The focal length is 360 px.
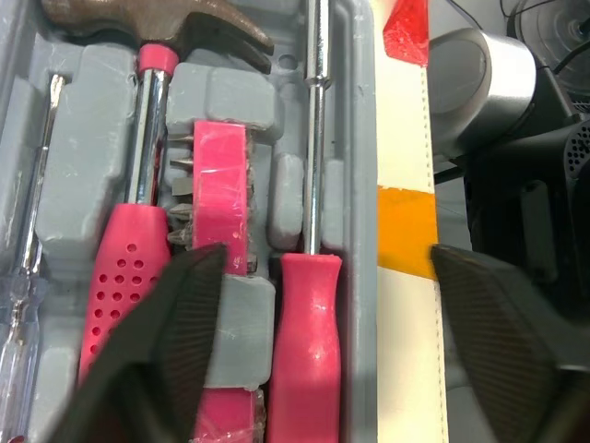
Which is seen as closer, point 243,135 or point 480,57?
point 243,135

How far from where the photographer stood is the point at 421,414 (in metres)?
0.124

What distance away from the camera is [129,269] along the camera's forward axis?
100 millimetres

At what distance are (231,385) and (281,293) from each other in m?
0.029

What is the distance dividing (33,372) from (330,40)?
142 mm

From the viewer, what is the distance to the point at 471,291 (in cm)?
8.1

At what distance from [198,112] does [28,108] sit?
0.050 m

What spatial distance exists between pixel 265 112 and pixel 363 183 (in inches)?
1.56

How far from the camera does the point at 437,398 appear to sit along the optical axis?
0.126m

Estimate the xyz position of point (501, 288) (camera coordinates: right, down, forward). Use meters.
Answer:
(0.041, 0.013, 0.072)

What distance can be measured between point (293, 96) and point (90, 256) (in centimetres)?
8.5

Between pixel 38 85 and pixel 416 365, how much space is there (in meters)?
0.155

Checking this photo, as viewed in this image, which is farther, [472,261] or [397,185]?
[397,185]

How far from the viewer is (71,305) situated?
4.08 inches

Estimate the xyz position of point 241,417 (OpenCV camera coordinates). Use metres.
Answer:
(-0.015, 0.054, 0.099)

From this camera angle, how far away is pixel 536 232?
206 millimetres

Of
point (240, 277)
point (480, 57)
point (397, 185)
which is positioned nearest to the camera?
point (240, 277)

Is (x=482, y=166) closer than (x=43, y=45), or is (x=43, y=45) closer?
(x=43, y=45)

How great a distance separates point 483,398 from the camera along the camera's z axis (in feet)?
0.249

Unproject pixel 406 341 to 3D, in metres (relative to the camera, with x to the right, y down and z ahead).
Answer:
(0.039, 0.043, 0.128)

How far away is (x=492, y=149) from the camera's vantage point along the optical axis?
0.851 feet

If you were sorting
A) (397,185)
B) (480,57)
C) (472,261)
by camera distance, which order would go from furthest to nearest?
(480,57) → (397,185) → (472,261)

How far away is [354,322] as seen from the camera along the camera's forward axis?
0.109 meters
